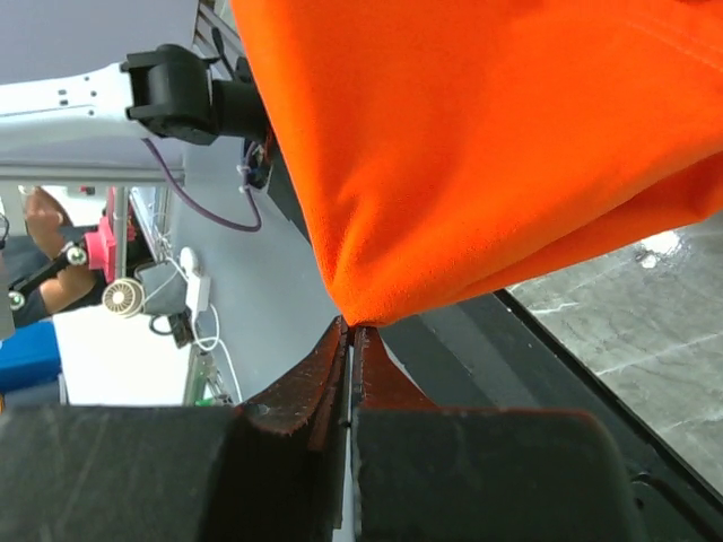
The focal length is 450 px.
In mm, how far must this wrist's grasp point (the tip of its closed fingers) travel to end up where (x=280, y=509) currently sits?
99

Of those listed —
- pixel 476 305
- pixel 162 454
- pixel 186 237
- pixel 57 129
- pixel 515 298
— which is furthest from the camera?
pixel 186 237

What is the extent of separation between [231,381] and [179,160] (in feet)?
1.382

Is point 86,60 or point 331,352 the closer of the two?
point 331,352

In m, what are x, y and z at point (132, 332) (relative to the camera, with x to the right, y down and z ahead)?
(-0.652, 0.175, 1.209)

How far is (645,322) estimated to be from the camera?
0.239m

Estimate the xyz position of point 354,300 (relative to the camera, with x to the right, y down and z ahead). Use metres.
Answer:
(-0.005, 0.010, 0.138)

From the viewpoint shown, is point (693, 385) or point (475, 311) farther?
point (475, 311)

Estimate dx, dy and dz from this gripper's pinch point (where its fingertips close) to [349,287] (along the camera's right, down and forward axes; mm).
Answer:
(-1, -13, -8)

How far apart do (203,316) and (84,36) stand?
48.4 cm

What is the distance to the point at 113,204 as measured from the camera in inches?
49.80

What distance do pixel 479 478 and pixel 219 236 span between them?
74.9 cm

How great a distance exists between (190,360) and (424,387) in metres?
0.687

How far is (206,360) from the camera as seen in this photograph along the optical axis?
85.8 centimetres

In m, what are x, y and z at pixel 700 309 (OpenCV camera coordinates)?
(0.165, 0.021, 0.219)

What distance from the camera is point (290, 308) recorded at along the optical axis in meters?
0.562

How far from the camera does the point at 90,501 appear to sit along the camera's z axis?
0.029m

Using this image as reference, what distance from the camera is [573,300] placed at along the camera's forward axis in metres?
0.270

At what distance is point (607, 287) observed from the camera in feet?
0.831

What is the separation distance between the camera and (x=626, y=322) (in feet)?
0.812

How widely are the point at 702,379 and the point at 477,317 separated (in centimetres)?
13.9

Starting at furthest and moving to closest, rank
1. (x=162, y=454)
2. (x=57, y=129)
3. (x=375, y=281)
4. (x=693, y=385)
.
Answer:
(x=57, y=129) > (x=693, y=385) > (x=375, y=281) > (x=162, y=454)

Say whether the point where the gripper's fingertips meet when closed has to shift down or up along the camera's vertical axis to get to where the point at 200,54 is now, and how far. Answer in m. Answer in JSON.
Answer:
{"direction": "up", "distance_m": 0.360}

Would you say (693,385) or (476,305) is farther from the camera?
(476,305)

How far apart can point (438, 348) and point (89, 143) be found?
0.707 meters

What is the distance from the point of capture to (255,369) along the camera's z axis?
0.673m

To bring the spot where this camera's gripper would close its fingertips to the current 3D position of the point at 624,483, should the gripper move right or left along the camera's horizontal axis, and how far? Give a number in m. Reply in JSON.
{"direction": "right", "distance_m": 0.023}
